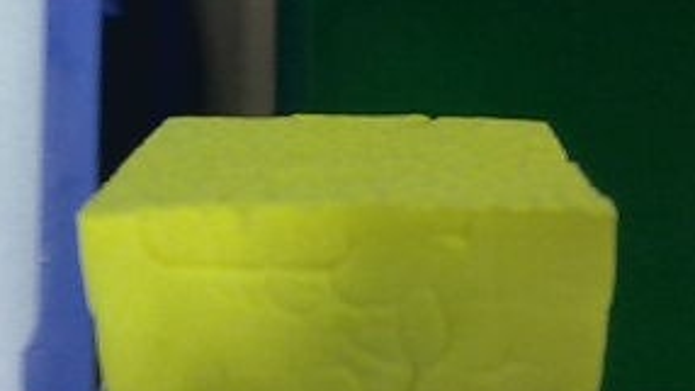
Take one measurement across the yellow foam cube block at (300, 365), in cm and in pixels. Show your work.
Actual span ≈ 5.3 cm
Edges: (103, 365), (601, 365)
Apparent span = 601 - 103 = 498 px
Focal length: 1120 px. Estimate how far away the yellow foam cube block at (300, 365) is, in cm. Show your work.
Distance = focal length * actual span / apparent span = 1120 * 5.3 / 498 = 11.9 cm
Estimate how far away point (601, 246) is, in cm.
11.8
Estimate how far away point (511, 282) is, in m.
0.118
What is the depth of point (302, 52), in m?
0.307
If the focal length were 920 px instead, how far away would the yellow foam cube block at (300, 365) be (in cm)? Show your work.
Distance = focal length * actual span / apparent span = 920 * 5.3 / 498 = 9.8 cm
